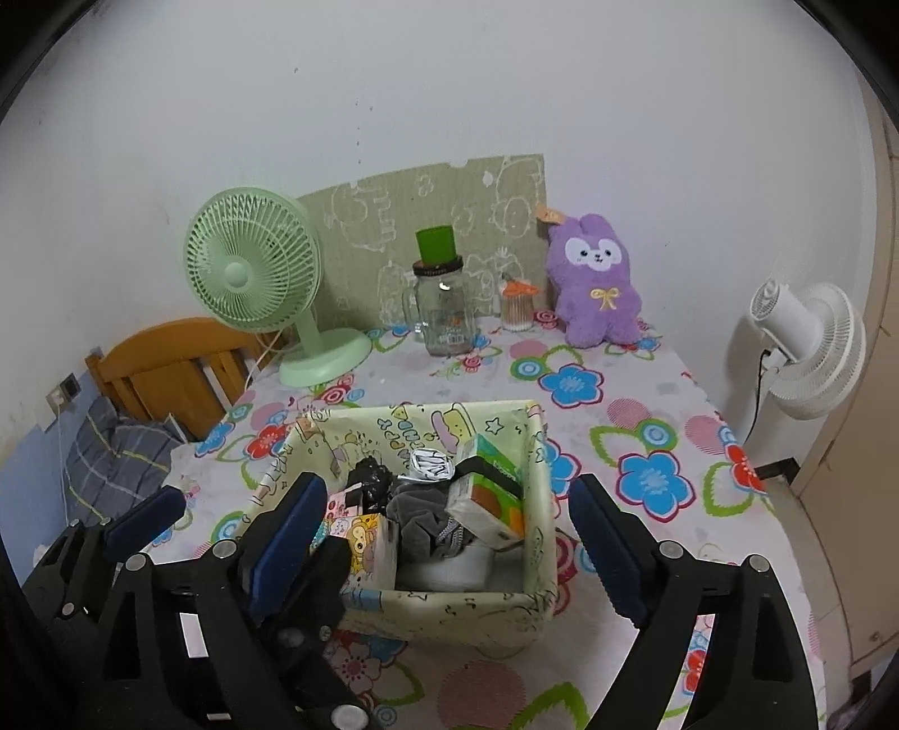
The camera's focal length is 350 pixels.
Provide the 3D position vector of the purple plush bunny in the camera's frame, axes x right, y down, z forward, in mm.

(209, -177, 458)

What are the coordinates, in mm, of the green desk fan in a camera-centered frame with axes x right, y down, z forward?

(-243, -175, 357)

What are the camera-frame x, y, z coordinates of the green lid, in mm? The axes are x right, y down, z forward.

(-15, -193, 441)

